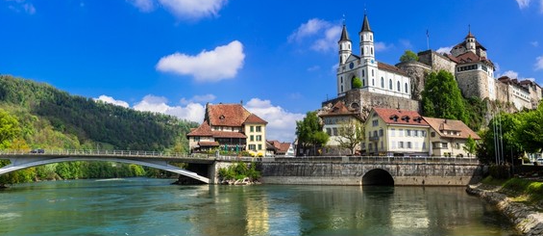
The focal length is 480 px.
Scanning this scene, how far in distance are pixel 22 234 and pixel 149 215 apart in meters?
9.25

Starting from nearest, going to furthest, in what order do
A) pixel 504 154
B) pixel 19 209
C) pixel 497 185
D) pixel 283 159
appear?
pixel 19 209, pixel 497 185, pixel 504 154, pixel 283 159

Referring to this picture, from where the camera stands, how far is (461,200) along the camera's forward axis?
39.9m

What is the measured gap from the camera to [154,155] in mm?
67649

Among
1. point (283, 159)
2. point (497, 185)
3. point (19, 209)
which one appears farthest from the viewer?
point (283, 159)

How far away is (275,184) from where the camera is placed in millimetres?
67327

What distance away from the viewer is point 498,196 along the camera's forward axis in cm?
3857

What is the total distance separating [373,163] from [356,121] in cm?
1694

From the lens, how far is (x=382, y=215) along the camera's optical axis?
30.9 m

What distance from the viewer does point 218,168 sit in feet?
228

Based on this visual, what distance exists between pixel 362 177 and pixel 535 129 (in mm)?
24505

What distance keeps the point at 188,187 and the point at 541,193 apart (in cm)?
4520

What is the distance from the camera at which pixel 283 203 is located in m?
39.2

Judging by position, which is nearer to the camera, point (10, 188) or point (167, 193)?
point (167, 193)

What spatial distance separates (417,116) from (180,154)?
125 ft

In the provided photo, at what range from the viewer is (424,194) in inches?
1868

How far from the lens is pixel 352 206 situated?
36541 mm

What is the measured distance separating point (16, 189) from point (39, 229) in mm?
42365

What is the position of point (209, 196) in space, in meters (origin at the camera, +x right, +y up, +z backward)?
(-6.31, -7.99, -48.85)

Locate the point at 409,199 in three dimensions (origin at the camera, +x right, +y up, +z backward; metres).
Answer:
(11.98, -7.07, -41.18)

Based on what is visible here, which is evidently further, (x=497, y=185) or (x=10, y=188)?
(x=10, y=188)

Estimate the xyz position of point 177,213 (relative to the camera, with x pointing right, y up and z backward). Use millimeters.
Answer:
(-6642, -6710, -33580)

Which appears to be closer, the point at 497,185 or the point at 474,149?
the point at 497,185
